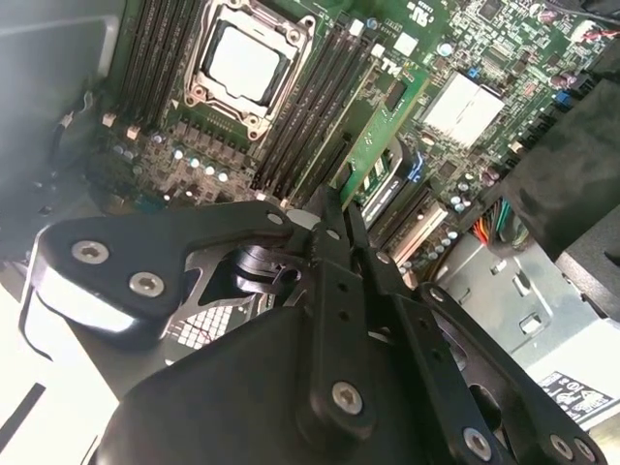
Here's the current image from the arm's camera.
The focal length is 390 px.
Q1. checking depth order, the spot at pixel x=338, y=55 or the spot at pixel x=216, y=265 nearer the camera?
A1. The spot at pixel x=216, y=265

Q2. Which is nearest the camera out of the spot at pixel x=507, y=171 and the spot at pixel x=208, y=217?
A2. The spot at pixel x=208, y=217

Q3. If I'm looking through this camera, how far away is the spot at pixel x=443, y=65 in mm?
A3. 275 mm

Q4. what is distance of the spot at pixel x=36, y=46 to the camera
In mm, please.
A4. 207 mm

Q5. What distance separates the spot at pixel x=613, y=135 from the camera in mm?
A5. 224 mm

